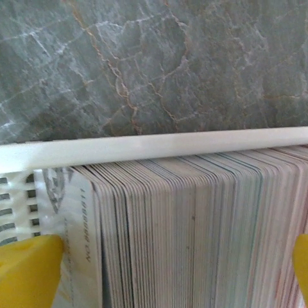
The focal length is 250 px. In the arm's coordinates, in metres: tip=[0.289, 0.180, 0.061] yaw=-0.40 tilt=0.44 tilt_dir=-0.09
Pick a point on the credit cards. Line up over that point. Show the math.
Credit cards: pixel (214, 218)
Going straight down, the gripper lands at: (179, 246)
Gap right in the picture ≈ 0.009 m
Gap up in the picture ≈ 0.015 m
Picture right, in the arm's axes = (cos(yaw), sin(yaw)) = (cos(-0.40), sin(-0.40)) = (0.921, -0.389)
Picture up, in the arm's axes = (-sin(yaw), cos(yaw)) = (0.389, 0.921)
Move = gap right * picture right + gap up * picture up = 0.009 * (0.921, -0.389) + 0.015 * (0.389, 0.921) = (0.014, 0.010) m
New position = tip + move = (0.289, 0.180) + (0.014, 0.010) = (0.303, 0.190) m
Distance to move = sqrt(0.014^2 + 0.010^2) = 0.017 m
Lined up to begin with (within 0.02 m)? 0.017 < 0.02, so yes
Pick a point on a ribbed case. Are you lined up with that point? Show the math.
Ribbed case: pixel (163, 144)
Going straight down, the gripper lands at: (179, 246)
Gap right in the picture ≈ -0.003 m
Gap up in the picture ≈ 0.038 m
Picture right, in the arm's axes = (cos(yaw), sin(yaw)) = (cos(-0.40), sin(-0.40)) = (0.921, -0.389)
Picture up, in the arm's axes = (-sin(yaw), cos(yaw)) = (0.389, 0.921)
Move = gap right * picture right + gap up * picture up = -0.003 * (0.921, -0.389) + 0.038 * (0.389, 0.921) = (0.012, 0.036) m
New position = tip + move = (0.289, 0.180) + (0.012, 0.036) = (0.301, 0.216) m
Distance to move = sqrt(0.012^2 + 0.036^2) = 0.038 m
Lined up (within 0.02 m)? 0.038 >= 0.02, so no
